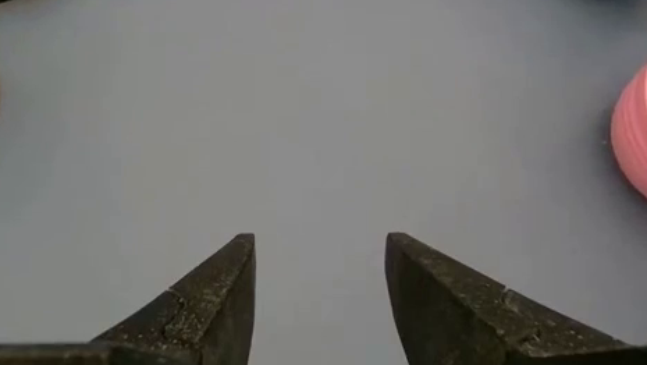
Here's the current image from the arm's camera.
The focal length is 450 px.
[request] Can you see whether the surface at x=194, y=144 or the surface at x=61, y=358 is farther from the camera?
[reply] The surface at x=194, y=144 is farther.
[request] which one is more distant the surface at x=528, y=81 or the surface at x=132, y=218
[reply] The surface at x=528, y=81, by depth.
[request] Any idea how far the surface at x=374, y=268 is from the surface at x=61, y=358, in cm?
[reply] It comes to 31 centimeters.
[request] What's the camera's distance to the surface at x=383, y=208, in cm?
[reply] Around 35 centimeters.
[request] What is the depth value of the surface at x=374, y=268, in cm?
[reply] Roughly 33 centimeters.
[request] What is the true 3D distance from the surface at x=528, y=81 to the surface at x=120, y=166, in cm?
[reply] Straight line: 36 centimeters.
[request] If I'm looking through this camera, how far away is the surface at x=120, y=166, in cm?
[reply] About 32 centimeters from the camera.
